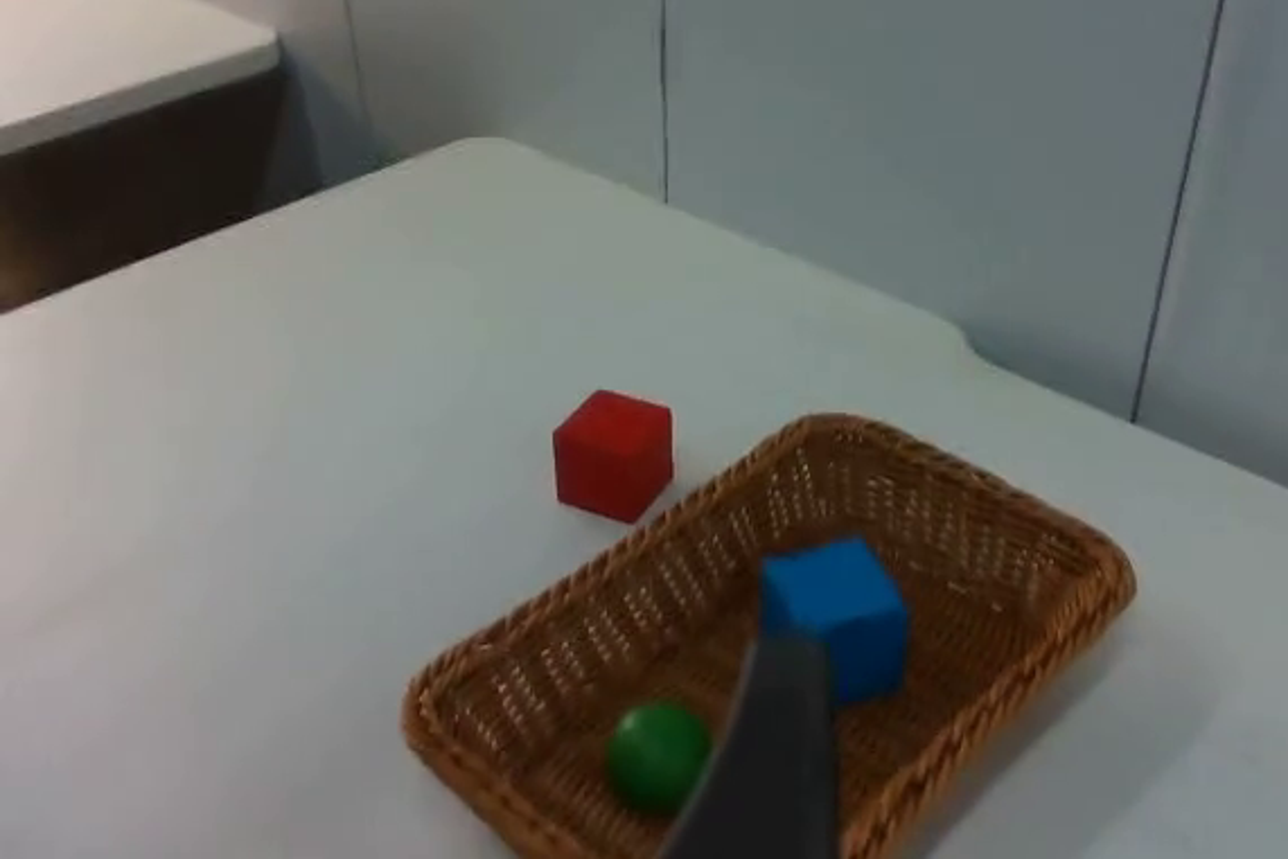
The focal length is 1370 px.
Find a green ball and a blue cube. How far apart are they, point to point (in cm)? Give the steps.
Green ball: at (657, 754), depth: about 55.0 cm
Blue cube: at (835, 614), depth: about 59.1 cm
Gap across the image: about 8.9 cm
Depth gap = 59.1 - 55.0 = 4.1 cm
Total distance = sqrt(gap across the image^2 + depth gap^2) = sqrt(8.9^2 + 4.1^2) = 9.8 cm
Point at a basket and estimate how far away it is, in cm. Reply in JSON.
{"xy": [522, 682], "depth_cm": 58.9}
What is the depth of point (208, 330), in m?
0.91
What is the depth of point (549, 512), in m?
0.75
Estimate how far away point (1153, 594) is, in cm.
70.6
